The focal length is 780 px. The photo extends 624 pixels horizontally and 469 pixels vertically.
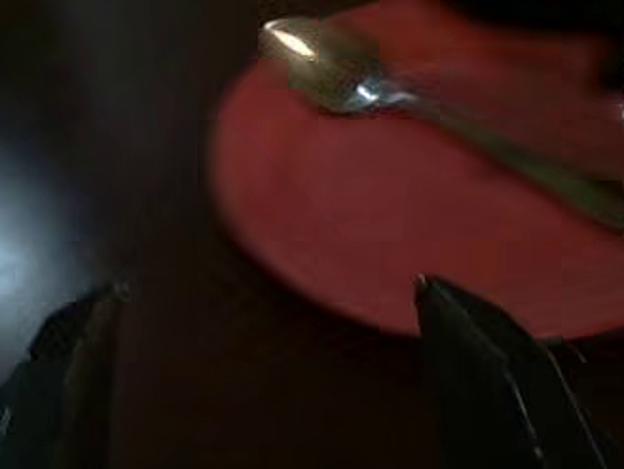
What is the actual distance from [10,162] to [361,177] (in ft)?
0.568

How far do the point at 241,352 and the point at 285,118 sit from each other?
0.129 meters

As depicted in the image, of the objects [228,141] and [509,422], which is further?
[228,141]

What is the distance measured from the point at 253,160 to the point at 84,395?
0.267m

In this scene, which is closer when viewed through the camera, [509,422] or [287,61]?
[509,422]

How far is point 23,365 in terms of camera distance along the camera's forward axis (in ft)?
0.267

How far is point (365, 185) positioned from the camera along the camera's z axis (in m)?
0.342

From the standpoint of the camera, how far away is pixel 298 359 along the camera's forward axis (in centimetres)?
28.2

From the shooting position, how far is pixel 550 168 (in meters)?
0.338

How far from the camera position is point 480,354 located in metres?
0.090

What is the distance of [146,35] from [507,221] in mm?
236

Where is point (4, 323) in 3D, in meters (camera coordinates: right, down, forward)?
(-0.126, 0.037, 0.302)

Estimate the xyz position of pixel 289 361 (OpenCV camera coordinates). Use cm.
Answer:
(-0.9, 4.6, 28.2)

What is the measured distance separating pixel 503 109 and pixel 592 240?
0.277 ft

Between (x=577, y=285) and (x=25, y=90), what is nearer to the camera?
(x=577, y=285)

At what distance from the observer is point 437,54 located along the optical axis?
0.398 m

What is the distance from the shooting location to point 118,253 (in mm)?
323

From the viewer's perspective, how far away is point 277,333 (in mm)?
291

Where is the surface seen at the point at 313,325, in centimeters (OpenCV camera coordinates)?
(0.0, 3.4, 29.2)

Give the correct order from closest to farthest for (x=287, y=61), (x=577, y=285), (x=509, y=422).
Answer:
(x=509, y=422) → (x=577, y=285) → (x=287, y=61)

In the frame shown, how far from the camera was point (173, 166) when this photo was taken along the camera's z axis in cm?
35.9

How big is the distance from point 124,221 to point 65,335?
256mm

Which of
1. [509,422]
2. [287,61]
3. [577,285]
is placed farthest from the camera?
[287,61]
